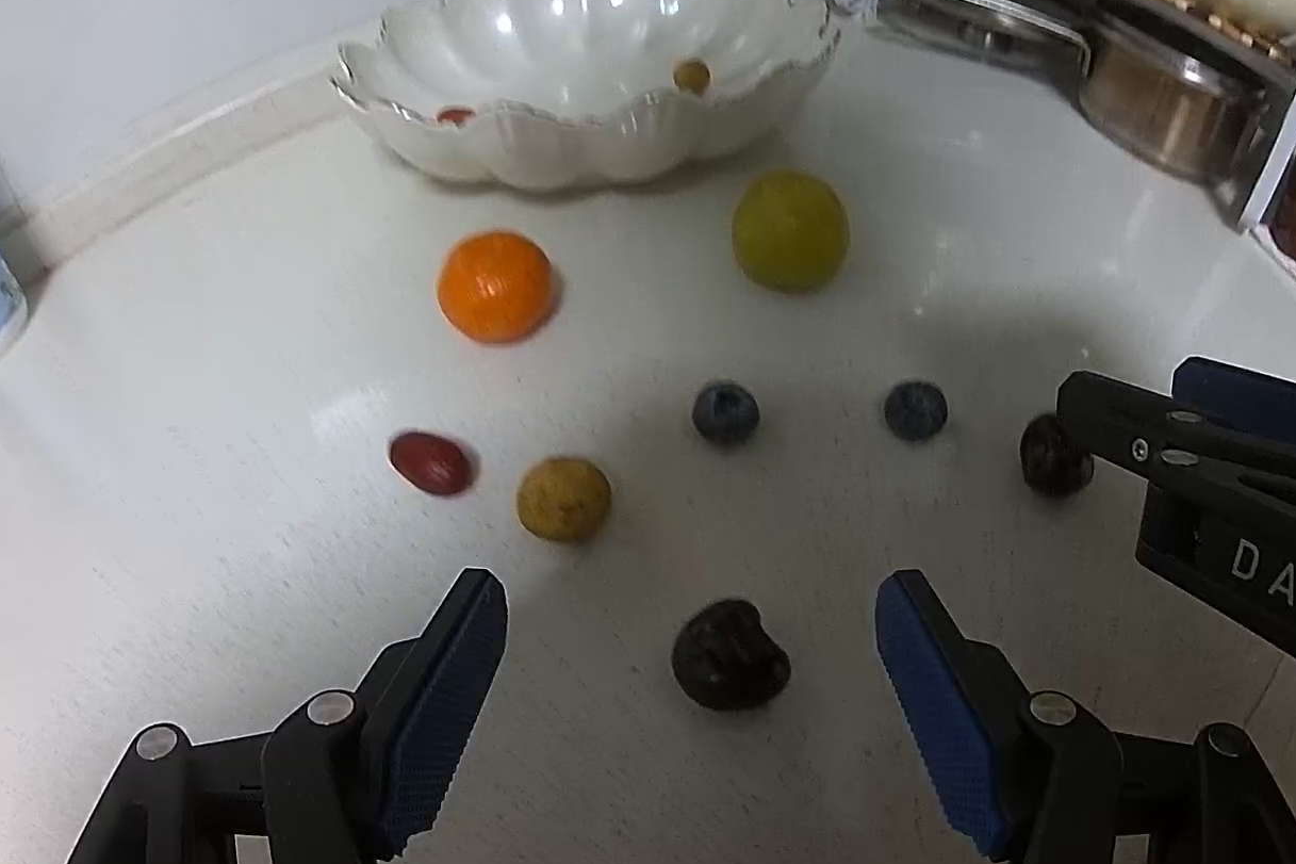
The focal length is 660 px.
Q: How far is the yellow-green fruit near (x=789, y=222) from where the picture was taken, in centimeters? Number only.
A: 24.2
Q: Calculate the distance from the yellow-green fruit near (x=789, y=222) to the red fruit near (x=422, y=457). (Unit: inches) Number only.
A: 6.2
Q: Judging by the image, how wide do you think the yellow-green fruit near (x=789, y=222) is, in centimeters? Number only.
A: 4.6
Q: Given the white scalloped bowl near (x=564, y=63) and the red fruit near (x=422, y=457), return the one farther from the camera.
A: white scalloped bowl
